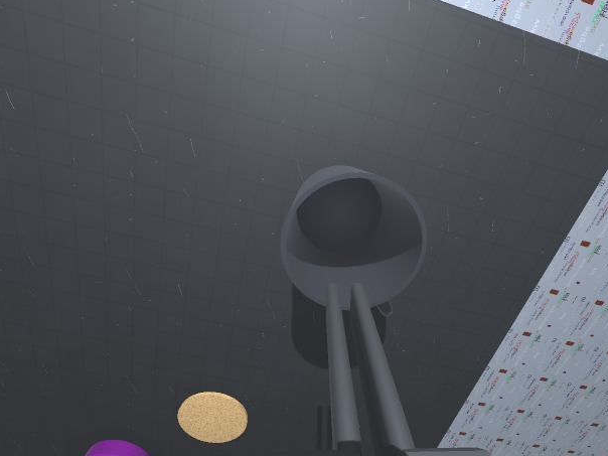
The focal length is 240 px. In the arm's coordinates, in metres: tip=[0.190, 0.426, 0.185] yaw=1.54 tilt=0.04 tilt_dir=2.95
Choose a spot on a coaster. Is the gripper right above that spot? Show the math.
Coaster: pixel (212, 417)
Going straight down, the gripper lands at: (326, 213)
Error right in the picture ~ -0.154 m
Error up in the picture ~ -0.283 m
Picture right, in the arm's axes = (cos(yaw), sin(yaw)) = (cos(1.54), sin(1.54)) = (0.031, 1.000)
Picture up, in the arm's axes = (-sin(yaw), cos(yaw)) = (-1.000, 0.031)
Move = error right * picture right + error up * picture up = -0.154 * (0.031, 1.000) + (-0.283) * (-1.000, 0.031) = (0.278, -0.163) m
Target = tip + move = (0.190, 0.426) + (0.278, -0.163) = (0.468, 0.263) m
Distance to move = sqrt(0.278**2 + (-0.163)**2) = 0.322 m
Lined up (within 0.02 m)? 0.322 >= 0.02, so no
